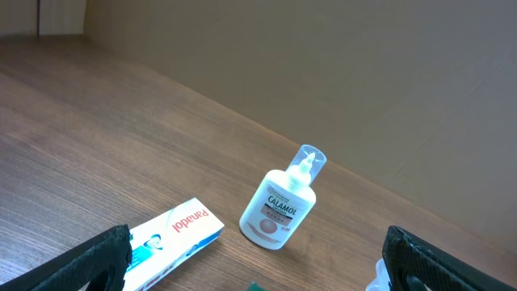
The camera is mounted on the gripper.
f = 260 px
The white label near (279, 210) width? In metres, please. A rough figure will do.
About 0.05 metres.
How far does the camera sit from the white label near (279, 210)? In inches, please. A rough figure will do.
About 11 inches.
